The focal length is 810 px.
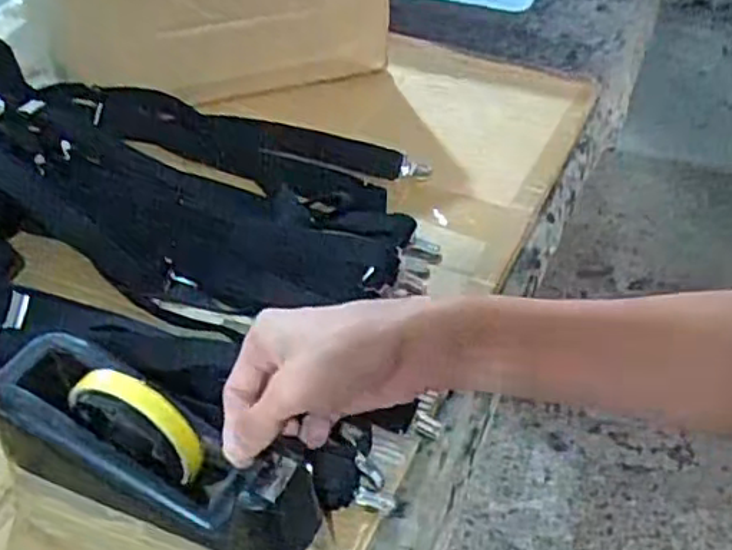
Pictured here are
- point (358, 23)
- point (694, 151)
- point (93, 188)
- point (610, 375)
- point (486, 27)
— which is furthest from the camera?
point (694, 151)

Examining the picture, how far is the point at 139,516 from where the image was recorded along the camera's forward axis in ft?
1.452

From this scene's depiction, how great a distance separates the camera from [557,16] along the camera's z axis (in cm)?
107.3

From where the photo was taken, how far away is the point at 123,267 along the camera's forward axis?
2.121 ft

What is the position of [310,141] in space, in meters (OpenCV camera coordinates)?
(-0.054, -0.128, 0.779)

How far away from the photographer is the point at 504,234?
0.724 meters

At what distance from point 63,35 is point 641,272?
1504mm

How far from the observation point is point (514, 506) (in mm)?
1400

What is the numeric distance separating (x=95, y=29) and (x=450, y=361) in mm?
544

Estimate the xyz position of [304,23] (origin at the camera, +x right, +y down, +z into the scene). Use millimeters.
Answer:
(-63, -256, 831)

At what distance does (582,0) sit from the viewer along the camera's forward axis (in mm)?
1097

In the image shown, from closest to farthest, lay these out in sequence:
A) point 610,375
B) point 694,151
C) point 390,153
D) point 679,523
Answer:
point 610,375 → point 390,153 → point 679,523 → point 694,151

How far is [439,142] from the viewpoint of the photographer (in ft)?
2.669

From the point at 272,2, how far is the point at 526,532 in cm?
97.2

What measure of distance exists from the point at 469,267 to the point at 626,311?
29.6cm

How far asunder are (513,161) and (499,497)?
0.794m

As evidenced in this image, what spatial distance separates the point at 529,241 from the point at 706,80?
6.884 feet

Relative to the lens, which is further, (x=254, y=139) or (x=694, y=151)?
(x=694, y=151)

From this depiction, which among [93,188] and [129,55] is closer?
[93,188]

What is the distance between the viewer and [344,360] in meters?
0.387

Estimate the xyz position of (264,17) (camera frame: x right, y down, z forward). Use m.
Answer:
(-0.100, -0.254, 0.806)

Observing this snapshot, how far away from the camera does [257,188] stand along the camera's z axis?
2.469ft
